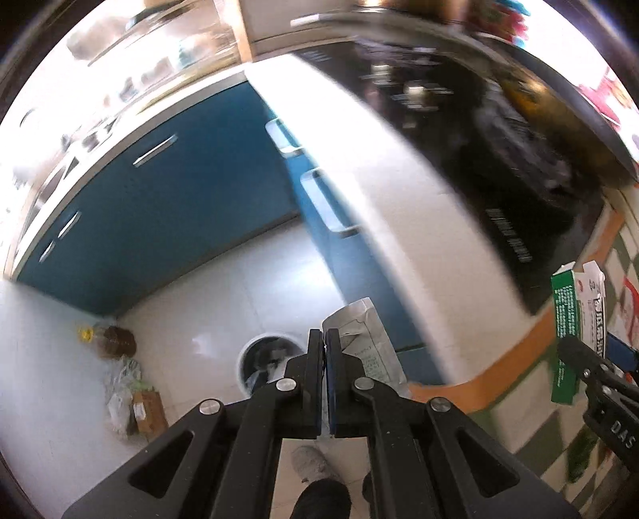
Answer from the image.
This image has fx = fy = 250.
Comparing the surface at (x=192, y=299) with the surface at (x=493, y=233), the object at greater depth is the surface at (x=192, y=299).
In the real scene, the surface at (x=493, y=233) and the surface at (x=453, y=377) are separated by 140 millimeters, point to point.
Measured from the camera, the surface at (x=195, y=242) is 870 millimeters away.
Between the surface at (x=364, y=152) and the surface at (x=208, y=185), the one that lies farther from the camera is the surface at (x=208, y=185).
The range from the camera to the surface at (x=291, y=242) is 1060 millimeters.
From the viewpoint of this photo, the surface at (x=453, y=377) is 158 millimeters away.
